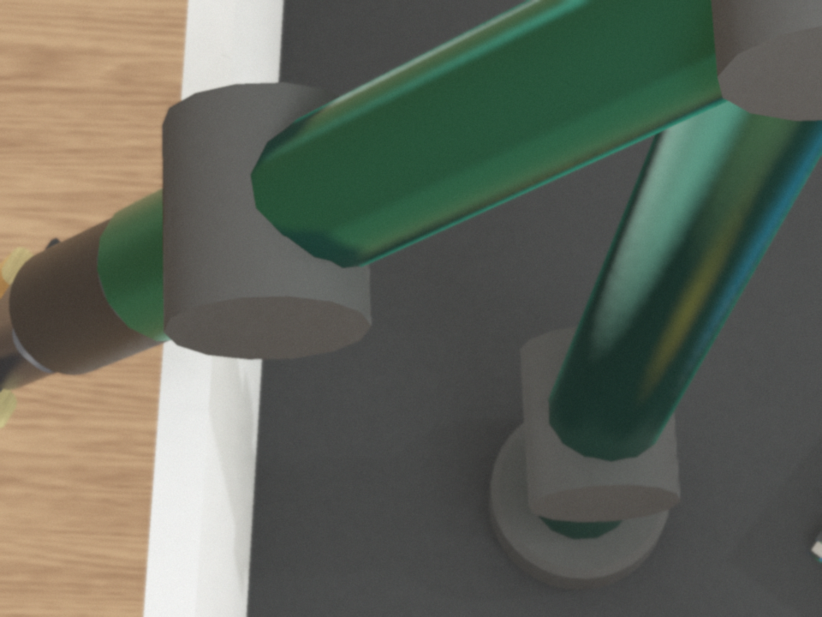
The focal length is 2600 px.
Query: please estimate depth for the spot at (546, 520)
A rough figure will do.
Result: I'd estimate 4 ft.
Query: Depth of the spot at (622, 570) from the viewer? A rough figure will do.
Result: Depth: 4 ft.
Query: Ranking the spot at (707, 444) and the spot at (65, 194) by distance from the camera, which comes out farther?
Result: That's the spot at (65, 194).
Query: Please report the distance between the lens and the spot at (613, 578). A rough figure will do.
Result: About 4 ft from the camera.
